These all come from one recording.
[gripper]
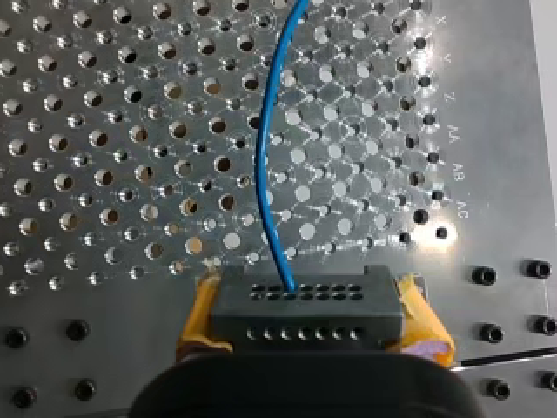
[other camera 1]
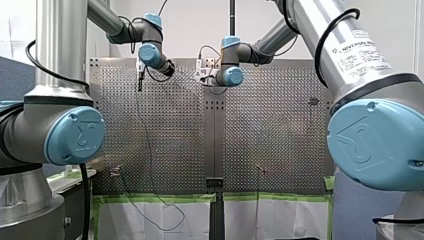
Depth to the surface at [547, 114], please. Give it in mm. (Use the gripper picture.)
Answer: Looks like 291 mm.
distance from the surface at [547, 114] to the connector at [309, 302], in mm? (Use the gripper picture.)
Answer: Close to 241 mm.
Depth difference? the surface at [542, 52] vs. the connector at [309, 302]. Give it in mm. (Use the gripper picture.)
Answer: The surface at [542, 52] is farther by 178 mm.
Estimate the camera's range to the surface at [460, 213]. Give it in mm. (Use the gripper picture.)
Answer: Roughly 274 mm from the viewpoint.
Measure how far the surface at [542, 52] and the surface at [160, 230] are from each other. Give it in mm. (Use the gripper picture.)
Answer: Just about 229 mm.
